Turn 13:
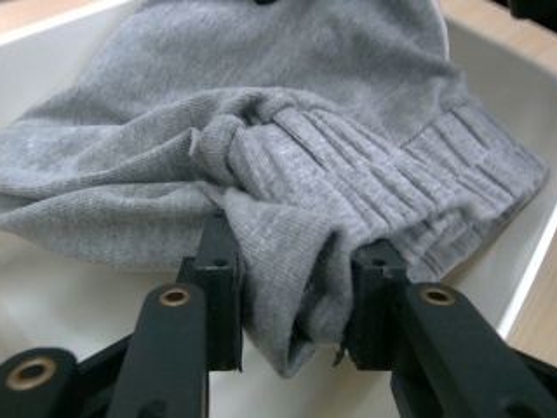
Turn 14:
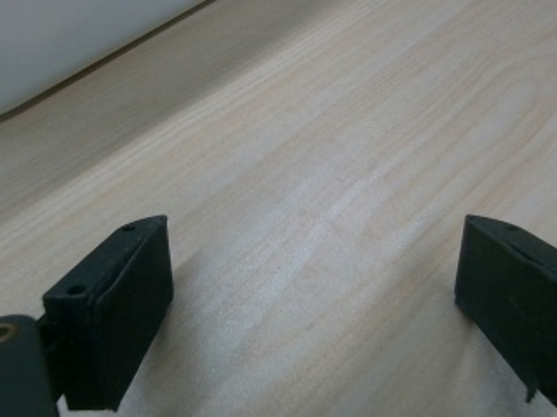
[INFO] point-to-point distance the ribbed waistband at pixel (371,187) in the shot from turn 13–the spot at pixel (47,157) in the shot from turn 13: 123 mm
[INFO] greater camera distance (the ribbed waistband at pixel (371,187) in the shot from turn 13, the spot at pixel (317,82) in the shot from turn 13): the spot at pixel (317,82) in the shot from turn 13
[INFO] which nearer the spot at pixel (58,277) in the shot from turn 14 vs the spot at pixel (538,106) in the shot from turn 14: the spot at pixel (58,277) in the shot from turn 14
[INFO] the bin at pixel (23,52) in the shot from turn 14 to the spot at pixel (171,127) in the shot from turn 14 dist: 51 mm
